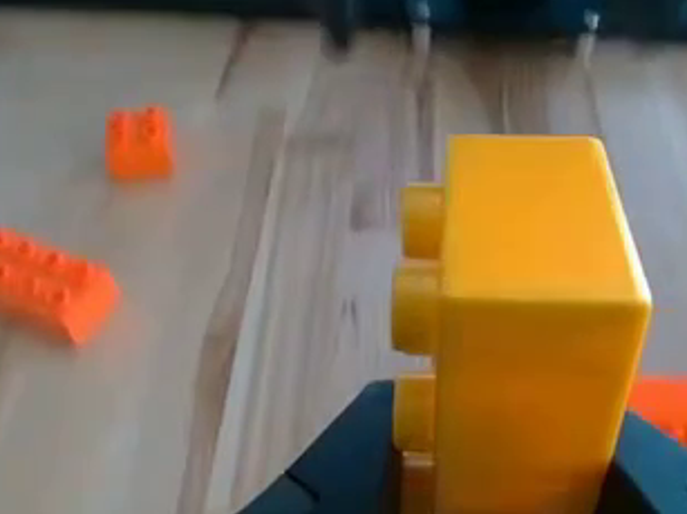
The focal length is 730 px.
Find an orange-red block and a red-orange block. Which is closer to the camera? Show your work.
Orange-red block: pixel (45, 287), depth ≈ 31.6 cm
Red-orange block: pixel (139, 128), depth ≈ 38.7 cm
Compare the depths: 31.6 < 38.7
Closer to the camera: orange-red block
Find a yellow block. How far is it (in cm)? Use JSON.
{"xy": [522, 293], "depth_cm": 6.9}
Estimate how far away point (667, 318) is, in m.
0.34
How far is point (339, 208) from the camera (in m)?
0.38
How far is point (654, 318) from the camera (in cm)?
34.4
